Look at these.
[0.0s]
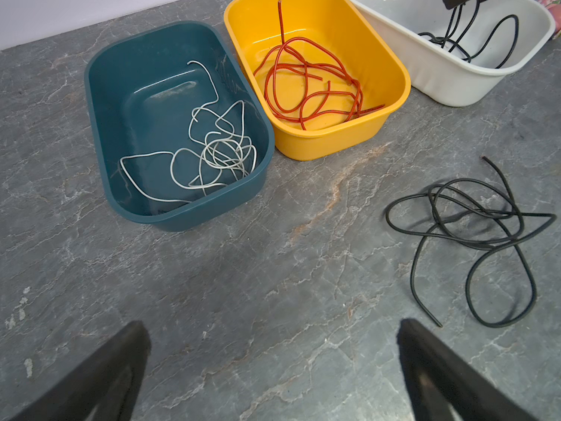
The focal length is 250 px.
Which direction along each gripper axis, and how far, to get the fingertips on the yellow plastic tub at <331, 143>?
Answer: right 73 millimetres, up 10 millimetres, forward 205 millimetres
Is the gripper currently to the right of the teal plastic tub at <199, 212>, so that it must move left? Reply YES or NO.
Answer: YES
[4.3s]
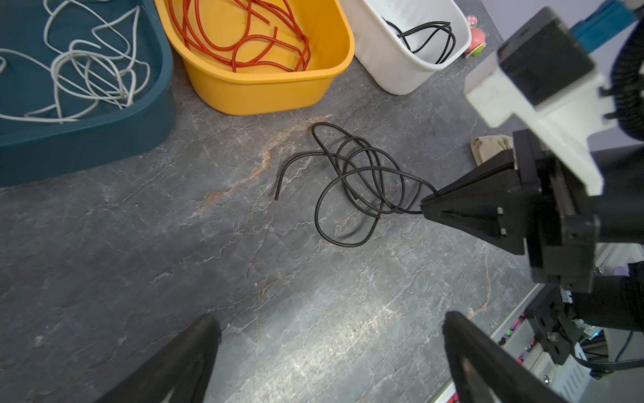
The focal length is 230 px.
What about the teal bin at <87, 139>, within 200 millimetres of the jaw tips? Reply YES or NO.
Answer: YES
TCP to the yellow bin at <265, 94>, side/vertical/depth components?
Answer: left 51 millimetres, up 75 millimetres, forward 157 millimetres
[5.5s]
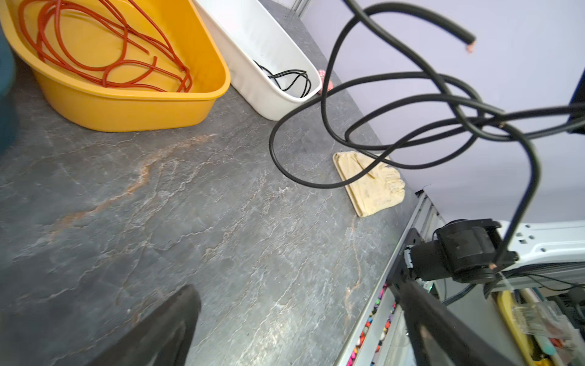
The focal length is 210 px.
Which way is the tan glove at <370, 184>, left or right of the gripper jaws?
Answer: right
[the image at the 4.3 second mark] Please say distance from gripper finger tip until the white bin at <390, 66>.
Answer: about 287 millimetres
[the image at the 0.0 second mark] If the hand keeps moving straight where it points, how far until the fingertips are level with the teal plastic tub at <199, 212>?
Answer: about 145 millimetres
